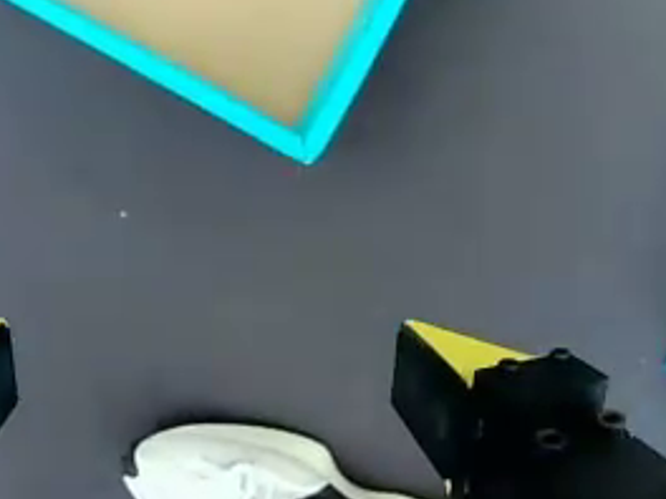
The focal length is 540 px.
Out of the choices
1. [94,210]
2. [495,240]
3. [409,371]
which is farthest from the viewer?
[495,240]

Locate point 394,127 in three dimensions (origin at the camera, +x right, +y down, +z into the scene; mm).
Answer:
(43, -80, 353)

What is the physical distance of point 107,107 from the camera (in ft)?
1.075

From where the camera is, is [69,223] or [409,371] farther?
[69,223]

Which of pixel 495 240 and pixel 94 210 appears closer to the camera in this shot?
pixel 94 210

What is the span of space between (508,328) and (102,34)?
0.349 m

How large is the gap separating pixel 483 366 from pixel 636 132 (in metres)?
0.373

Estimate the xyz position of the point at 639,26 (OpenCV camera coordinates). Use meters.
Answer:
(0.261, -0.157, 0.357)

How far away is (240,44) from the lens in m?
0.323

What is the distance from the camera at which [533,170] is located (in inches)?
14.66

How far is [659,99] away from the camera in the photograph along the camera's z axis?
1.224ft

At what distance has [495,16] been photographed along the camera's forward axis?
0.342 m

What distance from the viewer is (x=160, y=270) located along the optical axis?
14.19 inches

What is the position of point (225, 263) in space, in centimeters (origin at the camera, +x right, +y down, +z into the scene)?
(-7.3, 1.0, 36.4)

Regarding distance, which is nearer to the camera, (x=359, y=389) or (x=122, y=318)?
(x=122, y=318)

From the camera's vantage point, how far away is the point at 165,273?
14.21 inches

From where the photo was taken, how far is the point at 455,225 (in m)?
0.375

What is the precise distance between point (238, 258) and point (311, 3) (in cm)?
17.9

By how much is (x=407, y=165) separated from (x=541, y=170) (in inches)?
4.15

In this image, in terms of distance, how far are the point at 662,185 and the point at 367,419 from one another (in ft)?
0.997

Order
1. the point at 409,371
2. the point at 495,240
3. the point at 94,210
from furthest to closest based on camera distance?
the point at 495,240
the point at 94,210
the point at 409,371

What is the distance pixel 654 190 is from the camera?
0.391 meters

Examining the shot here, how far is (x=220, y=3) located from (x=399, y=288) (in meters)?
0.232
